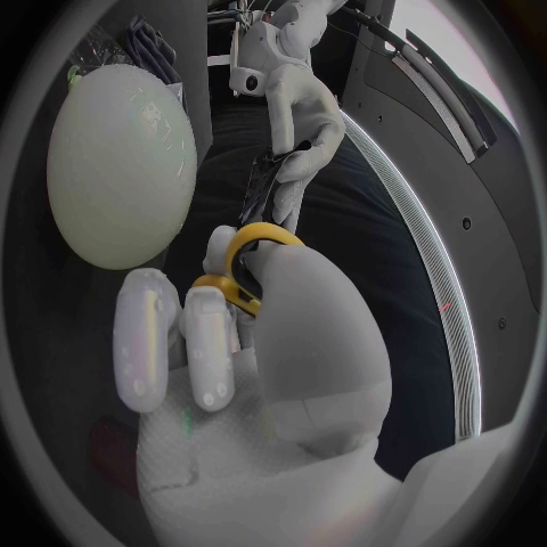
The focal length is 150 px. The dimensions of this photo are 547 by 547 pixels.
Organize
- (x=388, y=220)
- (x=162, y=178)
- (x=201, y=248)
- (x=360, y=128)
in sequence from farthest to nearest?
(x=360, y=128) > (x=388, y=220) > (x=201, y=248) > (x=162, y=178)

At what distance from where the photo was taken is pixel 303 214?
88.9 cm

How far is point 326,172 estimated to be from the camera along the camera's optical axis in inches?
45.76

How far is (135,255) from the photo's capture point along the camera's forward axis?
113 mm

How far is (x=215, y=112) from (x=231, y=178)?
4.955ft

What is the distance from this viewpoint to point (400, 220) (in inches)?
43.33

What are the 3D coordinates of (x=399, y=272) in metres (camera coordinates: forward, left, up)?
(0.840, -0.902, -0.001)

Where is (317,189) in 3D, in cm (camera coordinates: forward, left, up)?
(102.6, -35.1, 48.4)

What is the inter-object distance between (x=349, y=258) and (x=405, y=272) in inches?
20.37

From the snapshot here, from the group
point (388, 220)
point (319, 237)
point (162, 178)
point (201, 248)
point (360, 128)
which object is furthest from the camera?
point (360, 128)

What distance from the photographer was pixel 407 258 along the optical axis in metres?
0.913

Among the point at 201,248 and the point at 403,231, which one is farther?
the point at 403,231

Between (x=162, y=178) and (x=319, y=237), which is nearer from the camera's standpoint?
(x=162, y=178)

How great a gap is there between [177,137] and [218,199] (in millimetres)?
798

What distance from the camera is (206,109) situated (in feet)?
1.450

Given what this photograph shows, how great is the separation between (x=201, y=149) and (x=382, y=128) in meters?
1.975

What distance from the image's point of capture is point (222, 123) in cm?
140.3

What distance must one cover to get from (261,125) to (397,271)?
1754 millimetres

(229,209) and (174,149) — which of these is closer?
(174,149)

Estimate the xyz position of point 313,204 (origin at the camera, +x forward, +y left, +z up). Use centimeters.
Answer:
(95.0, -29.5, 36.0)

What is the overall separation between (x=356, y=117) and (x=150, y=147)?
2645 mm

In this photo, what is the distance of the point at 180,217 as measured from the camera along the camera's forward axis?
5.27 inches

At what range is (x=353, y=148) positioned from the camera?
1.602m
